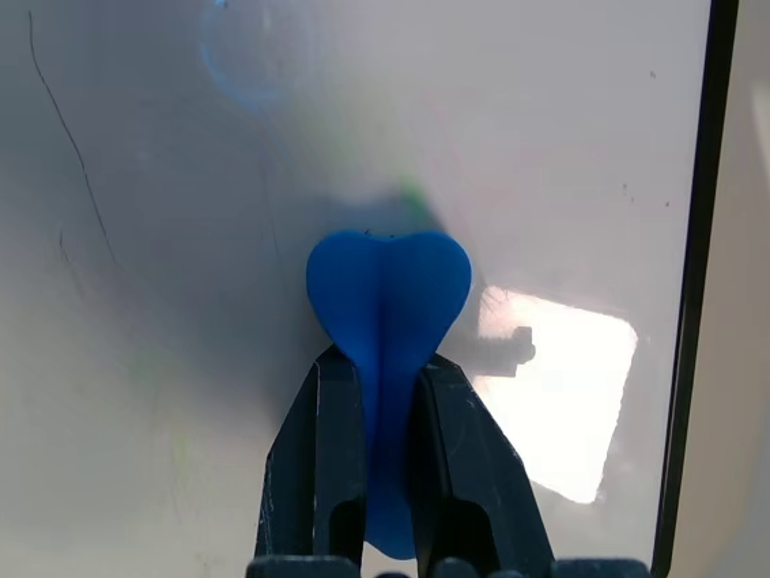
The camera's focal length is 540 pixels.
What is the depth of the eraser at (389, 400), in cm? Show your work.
Real span ≈ 6.6 cm
Edges: (389, 237), (389, 555)
Span in the image = 555 - 237 = 318 px
Distance from the camera = focal length × real span / span in the image = 540 × 6.6 / 318 = 11.2 cm
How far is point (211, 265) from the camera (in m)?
0.124
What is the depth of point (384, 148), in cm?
11.3
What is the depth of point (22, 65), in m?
0.110
